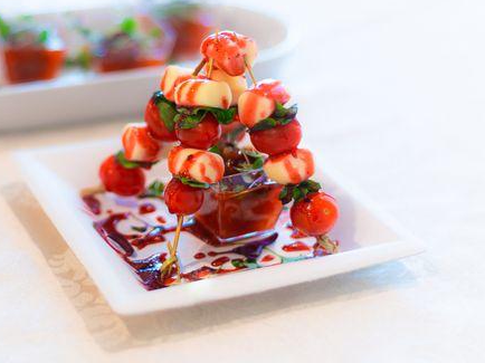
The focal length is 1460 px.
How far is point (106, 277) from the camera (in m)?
0.714
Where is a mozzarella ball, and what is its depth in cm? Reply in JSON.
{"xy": [203, 94], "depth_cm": 73.2}
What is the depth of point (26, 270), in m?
0.770
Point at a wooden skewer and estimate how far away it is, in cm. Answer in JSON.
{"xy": [172, 251], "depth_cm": 74.9}
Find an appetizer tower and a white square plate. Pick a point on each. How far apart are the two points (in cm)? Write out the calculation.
Appetizer tower: pixel (214, 141), depth ≈ 74.5 cm
White square plate: pixel (123, 284), depth ≈ 71.4 cm
Offset in the image plane ≈ 8.4 cm
Depth offset = 74.5 - 71.4 = 3.1 cm
Distance = sqrt(offset in the image plane^2 + depth offset^2) = sqrt(8.4^2 + 3.1^2) = 9.0 cm
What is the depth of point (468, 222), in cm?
81.7
